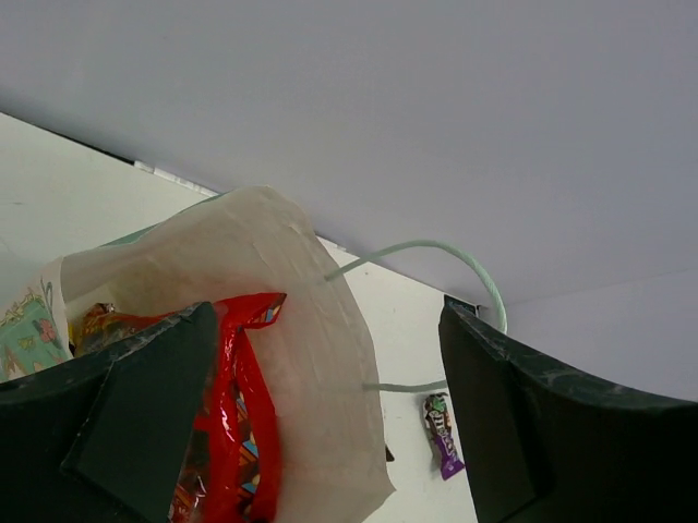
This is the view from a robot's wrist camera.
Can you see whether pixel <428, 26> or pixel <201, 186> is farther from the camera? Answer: pixel <201, 186>
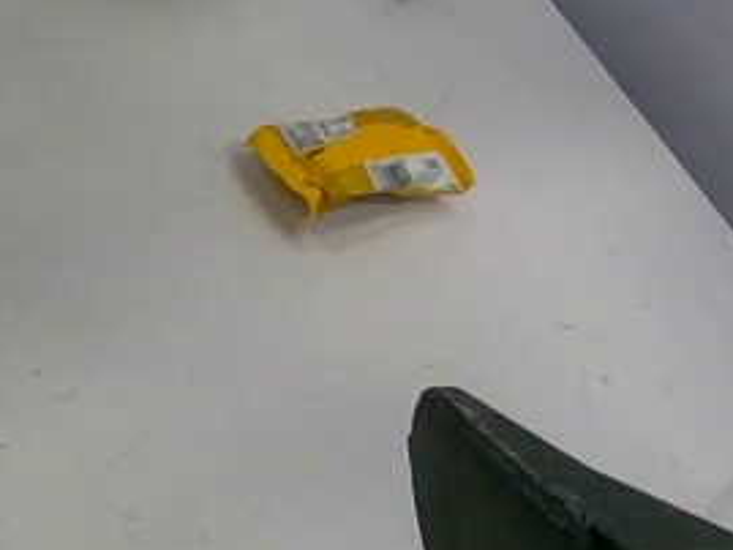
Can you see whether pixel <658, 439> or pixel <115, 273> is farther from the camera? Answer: pixel <658, 439>
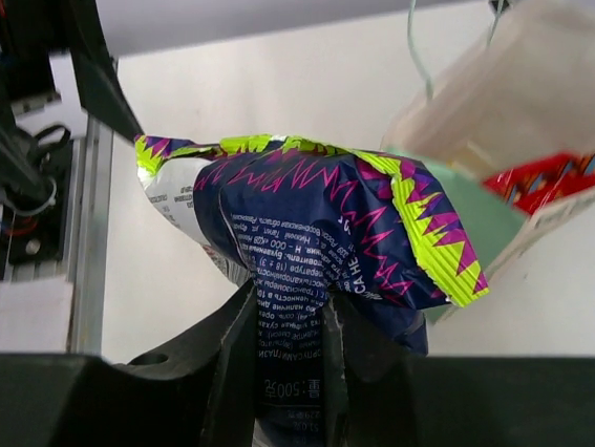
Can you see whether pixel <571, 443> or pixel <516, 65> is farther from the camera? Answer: pixel <516, 65>
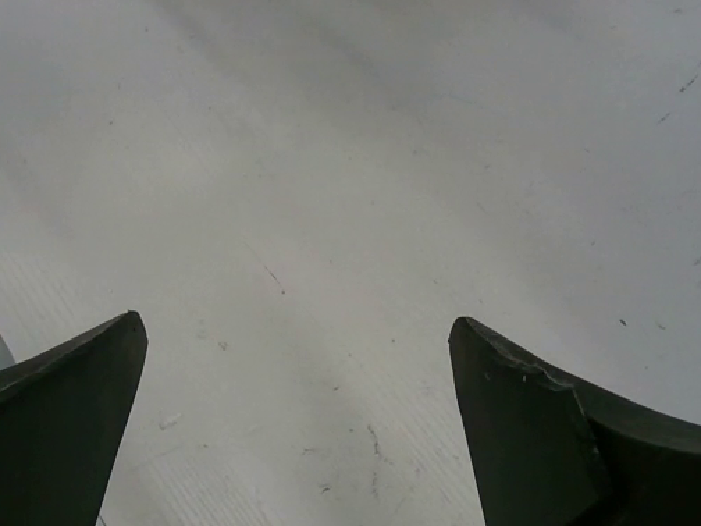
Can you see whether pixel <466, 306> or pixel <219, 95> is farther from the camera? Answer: pixel <219, 95>
